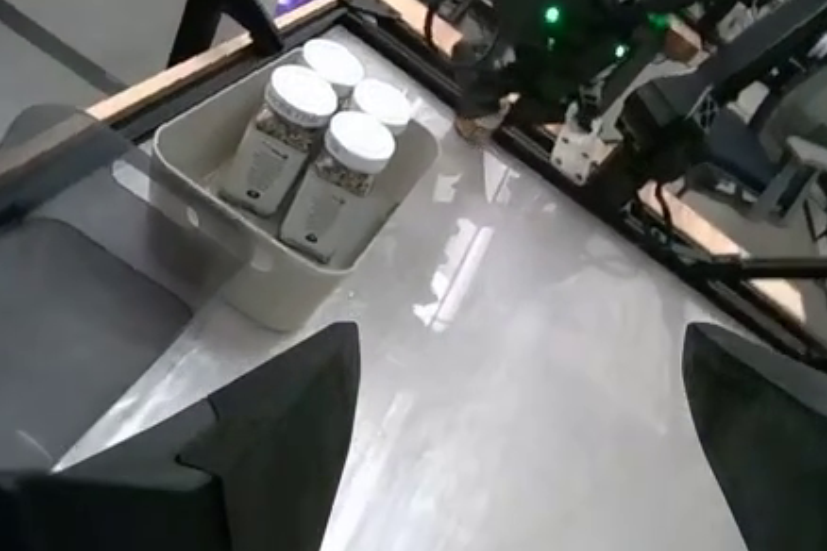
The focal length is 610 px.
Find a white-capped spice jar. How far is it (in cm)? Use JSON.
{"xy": [331, 216], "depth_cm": 43.4}
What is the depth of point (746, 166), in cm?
208.3
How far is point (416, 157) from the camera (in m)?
0.497
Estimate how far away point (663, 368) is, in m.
0.601
